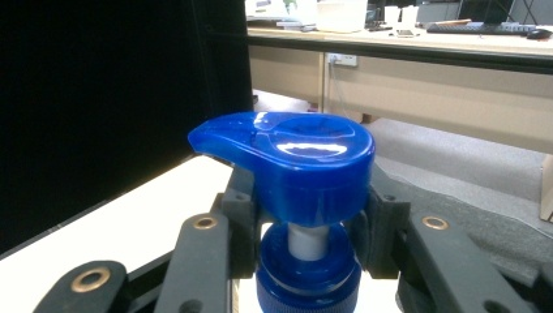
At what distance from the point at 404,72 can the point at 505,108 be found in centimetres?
42.4

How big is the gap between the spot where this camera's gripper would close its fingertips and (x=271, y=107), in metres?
2.424

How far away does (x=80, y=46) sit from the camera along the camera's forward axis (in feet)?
3.558

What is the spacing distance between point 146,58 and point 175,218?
102.1cm

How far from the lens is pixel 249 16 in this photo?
6.110 ft

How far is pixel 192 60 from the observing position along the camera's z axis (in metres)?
1.436

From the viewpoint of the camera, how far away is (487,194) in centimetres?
138.4

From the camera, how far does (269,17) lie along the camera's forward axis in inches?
70.22

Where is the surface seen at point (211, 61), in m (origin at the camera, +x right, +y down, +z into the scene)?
(-0.326, -0.480, 1.441)

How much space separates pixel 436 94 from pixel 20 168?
1.756 metres

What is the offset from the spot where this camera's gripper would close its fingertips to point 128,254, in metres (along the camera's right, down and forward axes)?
(-0.248, 0.153, 0.344)

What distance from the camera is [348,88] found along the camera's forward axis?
155.0cm

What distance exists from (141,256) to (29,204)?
3.509 feet

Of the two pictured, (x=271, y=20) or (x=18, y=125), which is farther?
(x=271, y=20)

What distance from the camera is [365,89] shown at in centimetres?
148.9

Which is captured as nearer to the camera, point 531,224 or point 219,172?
point 219,172

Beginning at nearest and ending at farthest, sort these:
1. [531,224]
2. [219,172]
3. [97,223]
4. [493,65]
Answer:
[97,223] → [219,172] → [493,65] → [531,224]

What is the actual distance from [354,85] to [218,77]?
2.367ft

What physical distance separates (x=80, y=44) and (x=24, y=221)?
76.5 centimetres

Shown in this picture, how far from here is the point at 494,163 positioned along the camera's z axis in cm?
160.2

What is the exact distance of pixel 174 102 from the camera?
1.448 m

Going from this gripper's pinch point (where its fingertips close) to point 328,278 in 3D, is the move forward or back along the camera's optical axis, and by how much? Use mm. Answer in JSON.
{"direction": "back", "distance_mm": 40}

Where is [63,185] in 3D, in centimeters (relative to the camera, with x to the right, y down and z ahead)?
(-92.9, 12.9, 122.8)

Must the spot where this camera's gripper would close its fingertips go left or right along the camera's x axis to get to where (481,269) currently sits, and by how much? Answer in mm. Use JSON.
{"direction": "right", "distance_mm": 29}

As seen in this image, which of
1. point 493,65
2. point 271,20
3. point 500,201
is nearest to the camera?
point 493,65

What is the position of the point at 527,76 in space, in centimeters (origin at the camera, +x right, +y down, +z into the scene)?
(93.9, -29.9, 105.1)
